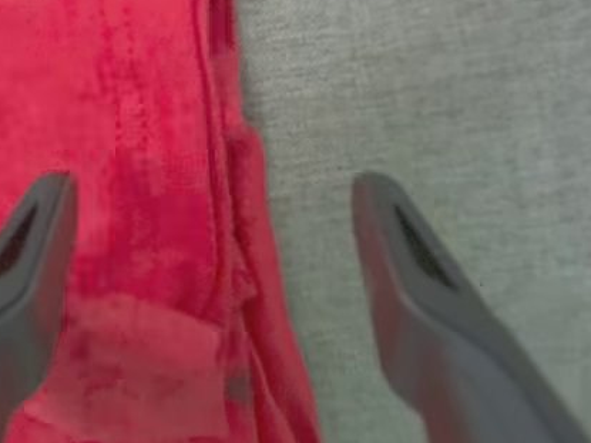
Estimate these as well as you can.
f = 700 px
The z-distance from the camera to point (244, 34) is 5.4 inches.
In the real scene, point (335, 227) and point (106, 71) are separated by 2.1 inches, point to point.
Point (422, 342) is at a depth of 3.4 inches.
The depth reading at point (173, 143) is 4.9 inches.
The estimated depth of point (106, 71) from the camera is 4.8 inches.
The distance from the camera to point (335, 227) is 5.6 inches.
